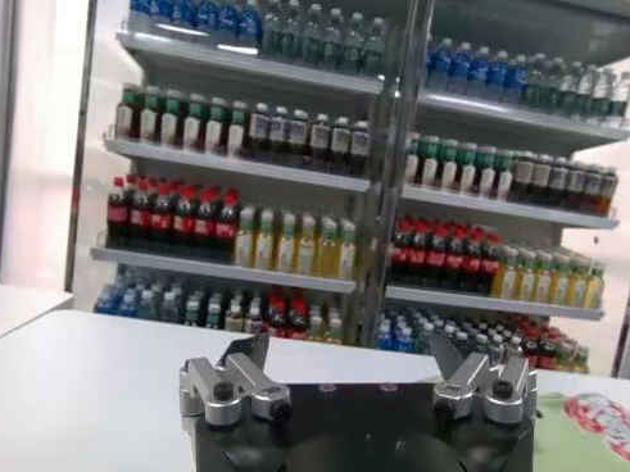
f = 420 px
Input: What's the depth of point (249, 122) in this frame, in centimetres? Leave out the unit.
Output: 148
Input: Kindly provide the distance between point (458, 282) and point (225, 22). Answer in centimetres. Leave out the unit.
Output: 124
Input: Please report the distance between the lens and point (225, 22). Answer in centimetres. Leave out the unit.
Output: 146
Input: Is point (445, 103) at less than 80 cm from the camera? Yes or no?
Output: no
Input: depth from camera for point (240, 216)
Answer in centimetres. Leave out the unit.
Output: 148
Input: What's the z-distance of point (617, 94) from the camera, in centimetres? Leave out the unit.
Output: 164
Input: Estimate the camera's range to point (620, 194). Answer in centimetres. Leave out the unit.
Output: 163
